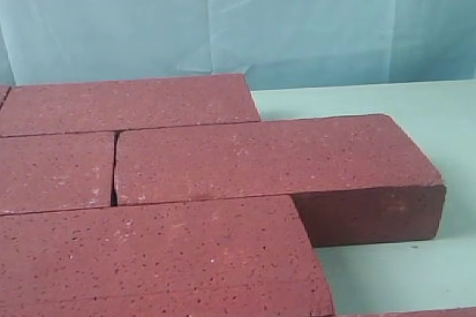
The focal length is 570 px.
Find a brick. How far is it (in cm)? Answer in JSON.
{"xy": [362, 185], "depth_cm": 40.1}
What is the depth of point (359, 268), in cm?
40.6
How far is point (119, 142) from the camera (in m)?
0.471
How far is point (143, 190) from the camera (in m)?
0.408
